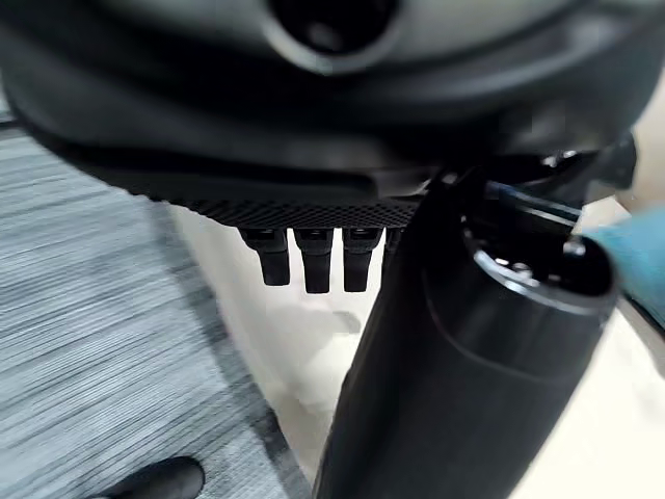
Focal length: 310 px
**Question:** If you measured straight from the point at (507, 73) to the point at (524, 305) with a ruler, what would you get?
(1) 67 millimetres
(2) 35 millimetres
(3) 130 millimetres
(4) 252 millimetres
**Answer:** (2) 35 millimetres

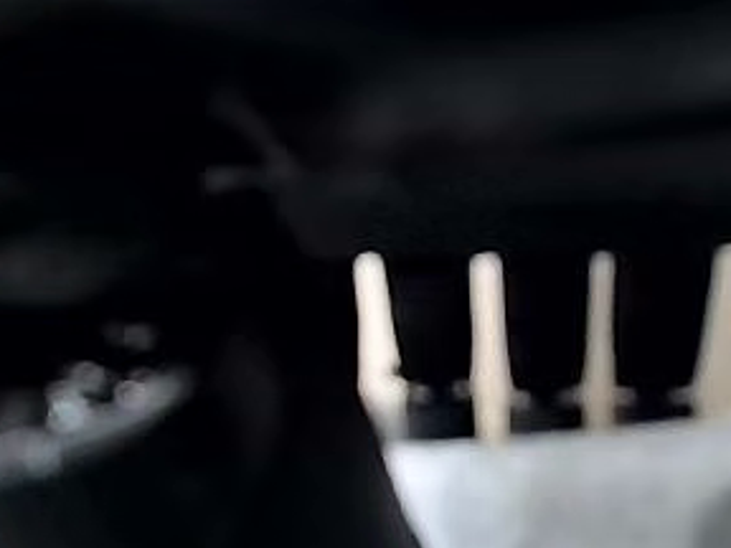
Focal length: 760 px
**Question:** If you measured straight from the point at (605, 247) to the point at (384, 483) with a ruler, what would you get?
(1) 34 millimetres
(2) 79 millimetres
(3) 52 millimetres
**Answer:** (1) 34 millimetres

